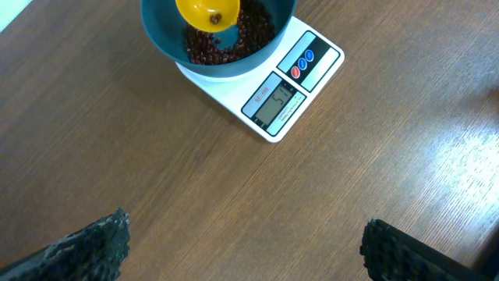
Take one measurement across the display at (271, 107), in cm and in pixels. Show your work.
Actual size ≈ 5.1 cm
Edges: (261, 120), (286, 89)
Size in pixels = √((286 - 261)² + (120 - 89)²) = 40 px
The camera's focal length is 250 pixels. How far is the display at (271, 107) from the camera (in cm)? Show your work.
Depth = focal length × actual size / size in pixels = 250 × 5.1 / 40 = 31.9 cm
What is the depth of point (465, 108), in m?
0.31
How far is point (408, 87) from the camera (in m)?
0.32
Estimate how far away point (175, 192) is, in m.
0.33
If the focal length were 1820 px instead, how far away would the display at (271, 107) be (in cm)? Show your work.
Depth = focal length × actual size / size in pixels = 1820 × 5.1 / 40 = 232.1 cm
